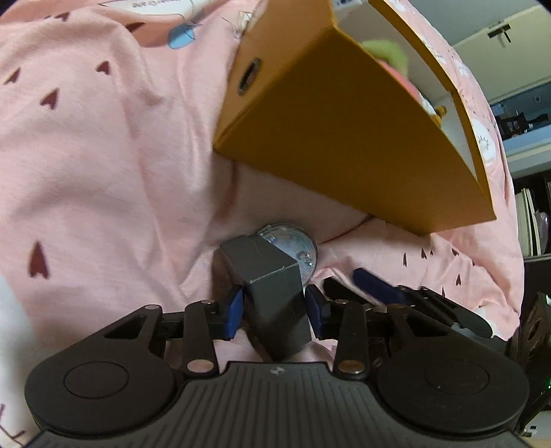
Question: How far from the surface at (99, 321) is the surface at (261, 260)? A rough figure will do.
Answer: Roughly 10 cm.

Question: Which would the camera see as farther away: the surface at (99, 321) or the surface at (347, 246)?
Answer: The surface at (347, 246).

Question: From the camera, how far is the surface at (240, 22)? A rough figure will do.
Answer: Roughly 22 cm.

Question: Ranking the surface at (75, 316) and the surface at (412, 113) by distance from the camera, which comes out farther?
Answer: The surface at (412, 113).

